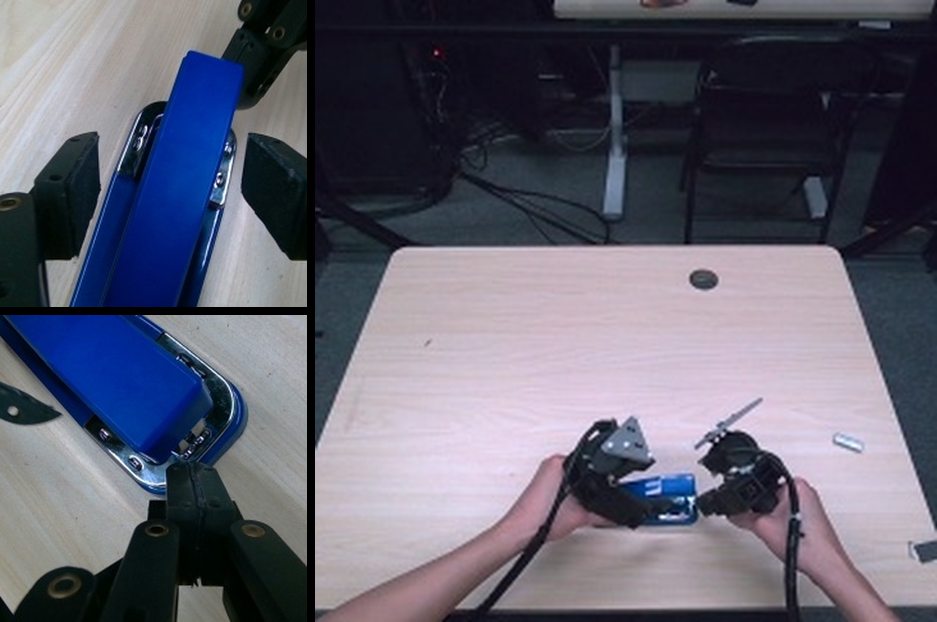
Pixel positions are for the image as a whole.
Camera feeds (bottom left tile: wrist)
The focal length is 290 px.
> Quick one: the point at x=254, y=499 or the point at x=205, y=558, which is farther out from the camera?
The point at x=254, y=499
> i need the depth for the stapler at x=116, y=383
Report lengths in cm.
7.2 cm
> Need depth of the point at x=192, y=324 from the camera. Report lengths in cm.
12.9 cm
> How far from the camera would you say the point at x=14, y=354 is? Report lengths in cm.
15.4 cm
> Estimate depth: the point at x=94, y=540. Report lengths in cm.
13.6 cm
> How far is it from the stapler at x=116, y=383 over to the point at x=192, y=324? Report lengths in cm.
7.8 cm
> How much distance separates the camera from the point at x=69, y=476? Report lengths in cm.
14.1 cm
